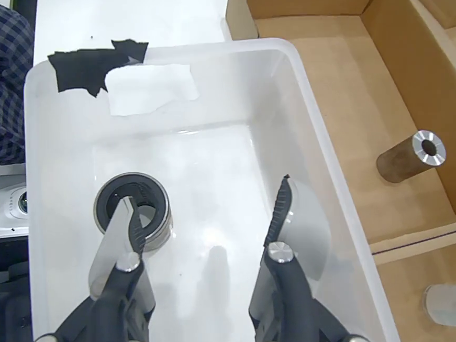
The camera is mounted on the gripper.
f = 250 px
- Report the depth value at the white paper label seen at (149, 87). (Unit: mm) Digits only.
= 286
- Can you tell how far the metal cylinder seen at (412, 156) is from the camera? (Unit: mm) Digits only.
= 230
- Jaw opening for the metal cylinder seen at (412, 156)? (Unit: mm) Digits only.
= 36
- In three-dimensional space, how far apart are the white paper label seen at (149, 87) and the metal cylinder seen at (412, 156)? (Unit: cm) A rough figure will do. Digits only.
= 29
